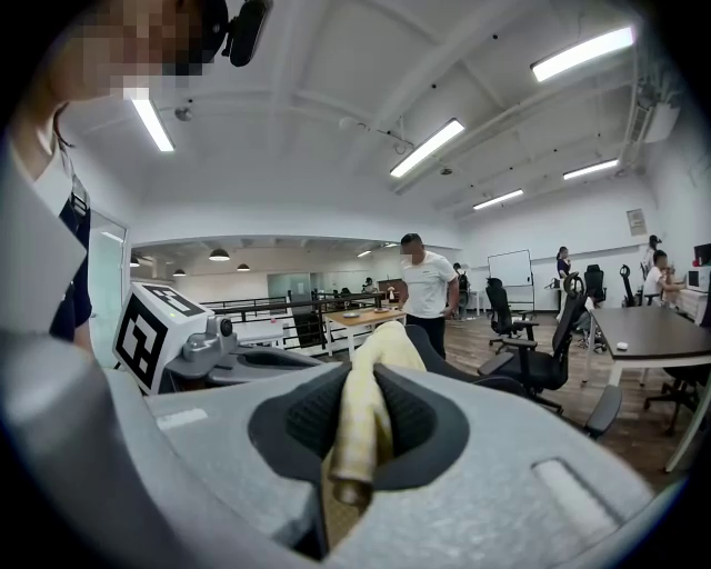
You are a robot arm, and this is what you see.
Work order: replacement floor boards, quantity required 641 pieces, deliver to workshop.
Q1. Depth-wise, the person @ (428, 290) or the spot at pixel (314, 207): which comes first?
A1. The person @ (428, 290).

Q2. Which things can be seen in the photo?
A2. A gripper, a cloth, a black-and-white marker, people, chairs, tables, a whiteboard, railings and ceiling lights.

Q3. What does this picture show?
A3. A gripper holds a yellow and white checked cloth in a bright office-like room, with people, desks and chairs in the background.

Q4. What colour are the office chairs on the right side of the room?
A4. The office chairs are black.

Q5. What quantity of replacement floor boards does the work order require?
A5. 641 pieces

